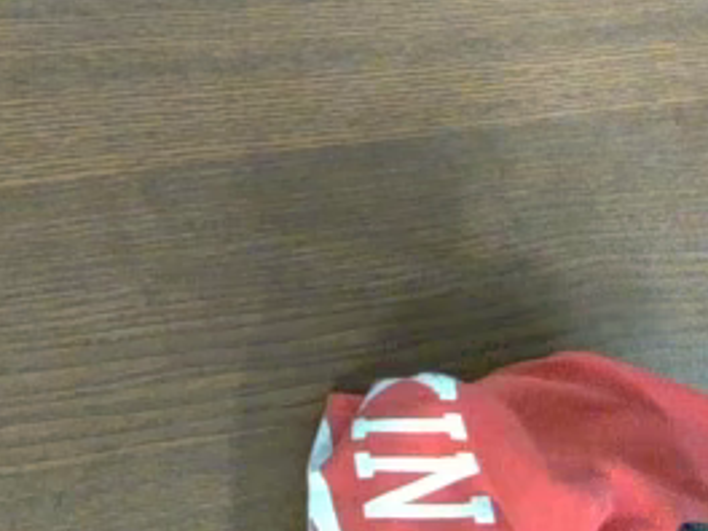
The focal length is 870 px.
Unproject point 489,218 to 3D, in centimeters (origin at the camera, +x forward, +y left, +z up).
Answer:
(37.1, -5.5, 1.9)

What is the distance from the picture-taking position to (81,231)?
0.316 meters

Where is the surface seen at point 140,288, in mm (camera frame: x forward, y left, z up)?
(319, 80, -8)

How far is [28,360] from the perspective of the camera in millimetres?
302

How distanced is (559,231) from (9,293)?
8.85 inches

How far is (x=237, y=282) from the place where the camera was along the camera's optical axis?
33.2 centimetres

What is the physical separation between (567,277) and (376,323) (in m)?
0.087

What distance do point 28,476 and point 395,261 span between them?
0.531 feet

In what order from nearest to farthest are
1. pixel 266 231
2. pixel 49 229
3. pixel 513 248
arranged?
pixel 49 229 → pixel 266 231 → pixel 513 248

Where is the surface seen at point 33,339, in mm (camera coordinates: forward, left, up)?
(304, 116, -27)

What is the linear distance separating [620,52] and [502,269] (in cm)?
12.0

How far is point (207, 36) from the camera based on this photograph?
34.5 cm

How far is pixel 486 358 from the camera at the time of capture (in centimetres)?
35.9

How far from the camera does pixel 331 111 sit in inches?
14.04

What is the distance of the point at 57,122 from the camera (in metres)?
0.320

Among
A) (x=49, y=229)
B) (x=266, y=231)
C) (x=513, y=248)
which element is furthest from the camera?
(x=513, y=248)

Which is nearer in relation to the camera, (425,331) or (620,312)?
(425,331)

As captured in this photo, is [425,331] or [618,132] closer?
[425,331]

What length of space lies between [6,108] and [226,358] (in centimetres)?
12.5

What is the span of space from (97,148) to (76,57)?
3.7cm

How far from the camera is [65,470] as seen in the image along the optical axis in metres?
0.299

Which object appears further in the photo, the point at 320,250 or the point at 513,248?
the point at 513,248

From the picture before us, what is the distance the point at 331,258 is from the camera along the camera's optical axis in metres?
0.345
